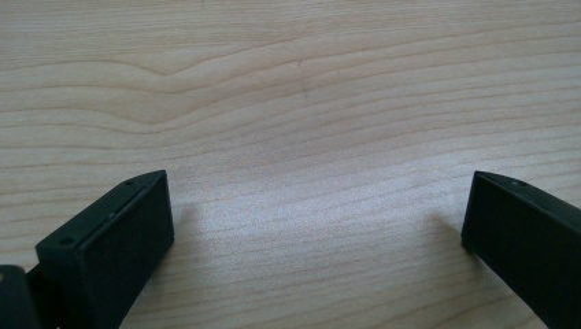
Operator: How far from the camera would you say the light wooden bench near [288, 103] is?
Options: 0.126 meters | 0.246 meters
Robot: 0.126 meters
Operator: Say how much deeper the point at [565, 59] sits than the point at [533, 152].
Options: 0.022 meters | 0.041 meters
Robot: 0.022 meters
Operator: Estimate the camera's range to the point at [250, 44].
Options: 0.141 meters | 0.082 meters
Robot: 0.141 meters
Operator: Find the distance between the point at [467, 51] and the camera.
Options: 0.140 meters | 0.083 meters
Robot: 0.140 meters
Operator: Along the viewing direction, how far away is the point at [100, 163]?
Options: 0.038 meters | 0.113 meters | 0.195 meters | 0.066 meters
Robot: 0.113 meters
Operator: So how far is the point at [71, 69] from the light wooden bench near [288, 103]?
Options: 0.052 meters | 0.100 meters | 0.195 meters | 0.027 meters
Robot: 0.100 meters
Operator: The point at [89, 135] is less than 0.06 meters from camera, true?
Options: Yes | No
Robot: No
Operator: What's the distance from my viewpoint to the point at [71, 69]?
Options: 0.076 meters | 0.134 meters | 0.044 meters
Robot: 0.134 meters
